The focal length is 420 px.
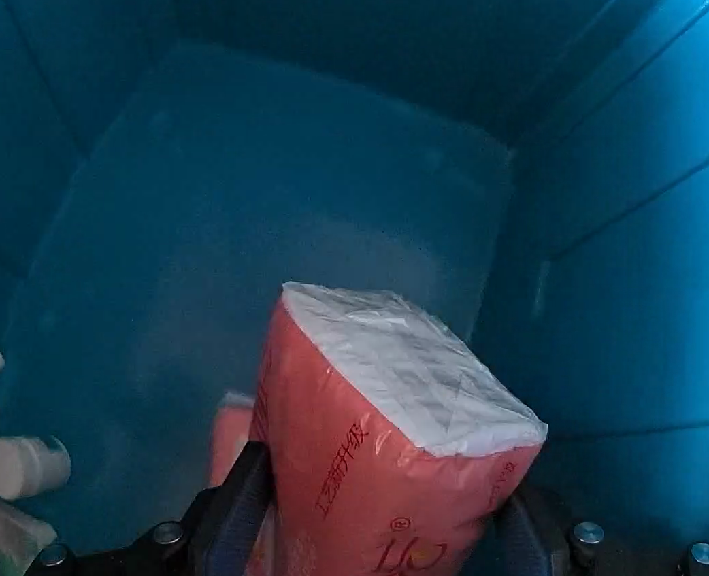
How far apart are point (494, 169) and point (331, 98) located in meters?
0.137

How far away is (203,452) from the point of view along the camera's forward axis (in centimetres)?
22.1

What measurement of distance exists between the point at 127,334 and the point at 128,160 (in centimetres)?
13.0

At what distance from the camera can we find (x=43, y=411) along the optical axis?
0.212m

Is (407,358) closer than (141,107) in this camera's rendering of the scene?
Yes

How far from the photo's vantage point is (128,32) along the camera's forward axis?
0.255 metres

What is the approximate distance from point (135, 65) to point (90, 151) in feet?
0.272

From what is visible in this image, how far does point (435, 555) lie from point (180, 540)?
57 millimetres

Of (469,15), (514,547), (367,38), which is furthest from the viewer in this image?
(367,38)

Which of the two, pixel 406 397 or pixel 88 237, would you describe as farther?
pixel 88 237

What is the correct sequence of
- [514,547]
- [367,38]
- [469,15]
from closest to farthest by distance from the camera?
[514,547]
[469,15]
[367,38]

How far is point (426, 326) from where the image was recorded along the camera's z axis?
0.366 ft

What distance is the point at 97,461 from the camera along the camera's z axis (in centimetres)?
20.9

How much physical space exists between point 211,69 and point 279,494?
12.83 inches

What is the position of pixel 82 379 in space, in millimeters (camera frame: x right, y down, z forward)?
(-174, 52, 222)

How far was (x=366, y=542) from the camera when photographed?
7.4 centimetres

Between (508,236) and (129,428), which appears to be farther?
(508,236)

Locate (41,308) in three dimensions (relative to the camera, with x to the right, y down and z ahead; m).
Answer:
(-0.216, 0.007, 0.230)

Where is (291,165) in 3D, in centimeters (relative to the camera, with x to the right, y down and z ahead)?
(-4.4, -8.6, 28.2)

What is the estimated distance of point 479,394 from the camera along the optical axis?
0.086 meters

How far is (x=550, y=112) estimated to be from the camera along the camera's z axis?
26.1cm

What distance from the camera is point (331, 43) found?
274mm

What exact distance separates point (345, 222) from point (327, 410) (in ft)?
0.663
